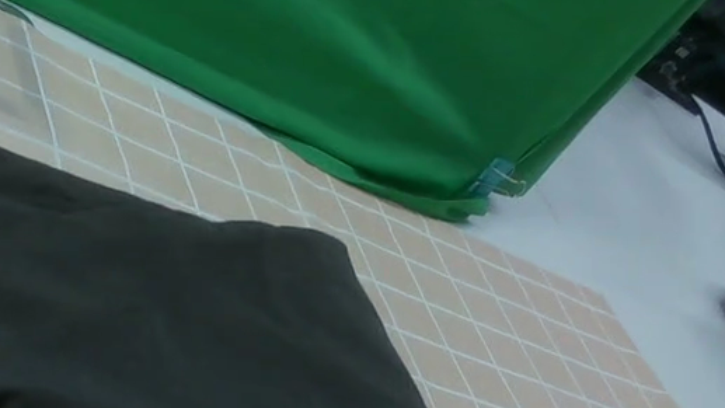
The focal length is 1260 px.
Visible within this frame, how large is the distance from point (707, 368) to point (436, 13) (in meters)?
0.478

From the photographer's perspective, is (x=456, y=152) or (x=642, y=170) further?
(x=642, y=170)

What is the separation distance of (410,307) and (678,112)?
1.197m

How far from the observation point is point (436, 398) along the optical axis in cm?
73.4

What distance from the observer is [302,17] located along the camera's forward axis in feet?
2.565

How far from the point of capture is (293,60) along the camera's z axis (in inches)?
31.46

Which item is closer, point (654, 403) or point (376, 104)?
point (376, 104)

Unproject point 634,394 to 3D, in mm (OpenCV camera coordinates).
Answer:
(200, 142, 964)

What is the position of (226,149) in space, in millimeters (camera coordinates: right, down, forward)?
(-81, -33, 762)

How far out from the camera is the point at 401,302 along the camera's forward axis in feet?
2.598

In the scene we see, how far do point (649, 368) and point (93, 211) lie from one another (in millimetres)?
596

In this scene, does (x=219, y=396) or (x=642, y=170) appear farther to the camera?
(x=642, y=170)

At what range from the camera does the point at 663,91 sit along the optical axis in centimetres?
190.8

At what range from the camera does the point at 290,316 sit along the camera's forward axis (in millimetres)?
594

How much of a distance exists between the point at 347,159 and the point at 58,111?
26.1cm

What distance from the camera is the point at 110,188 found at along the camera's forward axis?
607mm

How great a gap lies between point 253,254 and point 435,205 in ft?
1.122

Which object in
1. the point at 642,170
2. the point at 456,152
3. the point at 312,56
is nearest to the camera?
the point at 312,56

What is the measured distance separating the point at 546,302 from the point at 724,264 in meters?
0.537

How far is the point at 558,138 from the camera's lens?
0.963 meters

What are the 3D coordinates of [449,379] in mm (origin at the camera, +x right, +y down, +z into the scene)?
(52, 105, 764)

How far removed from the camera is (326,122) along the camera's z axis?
2.763 ft

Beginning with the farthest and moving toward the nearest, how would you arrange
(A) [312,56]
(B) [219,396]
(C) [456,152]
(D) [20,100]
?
(C) [456,152] > (A) [312,56] > (D) [20,100] > (B) [219,396]
